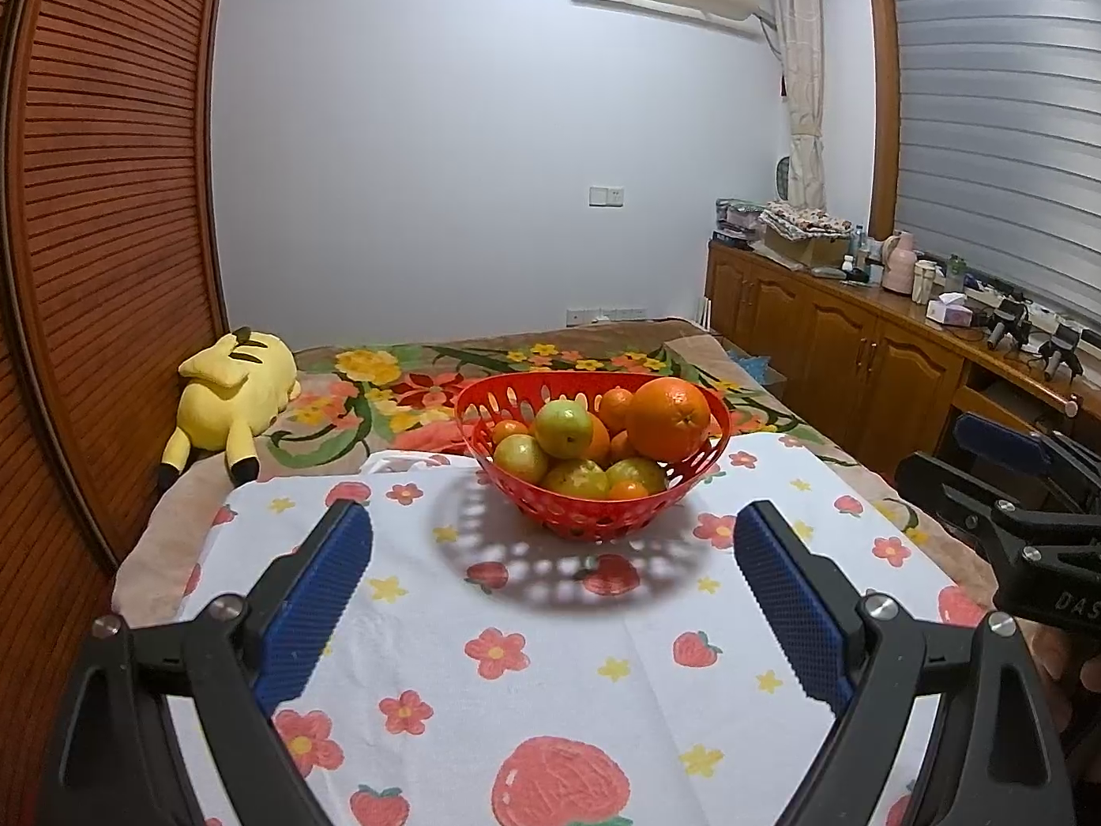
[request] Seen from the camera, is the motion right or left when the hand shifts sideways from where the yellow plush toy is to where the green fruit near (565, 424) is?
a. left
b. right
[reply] b.
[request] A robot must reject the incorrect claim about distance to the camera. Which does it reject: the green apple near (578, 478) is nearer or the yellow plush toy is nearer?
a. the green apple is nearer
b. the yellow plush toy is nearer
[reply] b.
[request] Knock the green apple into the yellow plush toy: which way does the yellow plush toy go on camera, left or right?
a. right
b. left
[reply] b.
